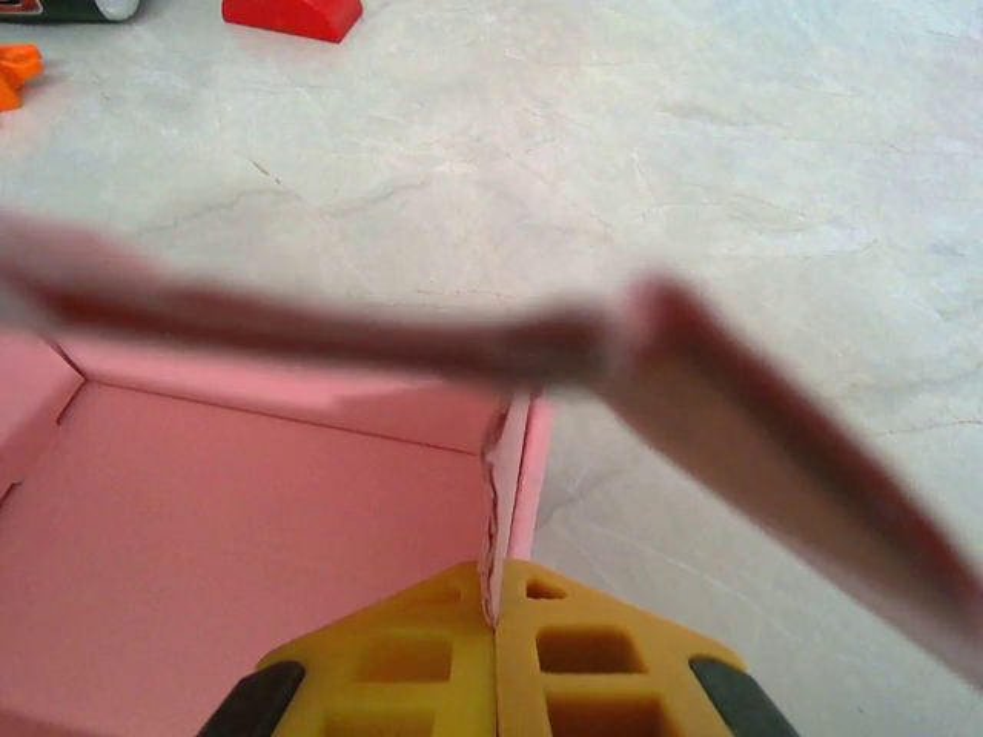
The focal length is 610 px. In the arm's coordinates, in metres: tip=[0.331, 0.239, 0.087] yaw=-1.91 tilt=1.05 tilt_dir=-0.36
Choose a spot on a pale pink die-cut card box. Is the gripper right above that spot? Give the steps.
Pale pink die-cut card box: at (203, 507)
Where the gripper would land: (485, 666)
Error right in the picture ≈ -0.081 m
Error up in the picture ≈ 0.041 m
Picture right, in the arm's axes = (cos(yaw), sin(yaw)) = (cos(-1.91), sin(-1.91)) = (-0.333, -0.943)
Picture up, in the arm's axes = (-sin(yaw), cos(yaw)) = (0.943, -0.333)
Move = error right · picture right + error up · picture up = -0.081 · (-0.333, -0.943) + 0.041 · (0.943, -0.333) = (0.066, 0.063) m
Target = tip + move = (0.331, 0.239) + (0.066, 0.063) = (0.397, 0.302) m
Length of the move = √(0.066² + 0.063²) = 0.091 m
Lined up (within 0.02 m)? 0.091 ≥ 0.02, so no
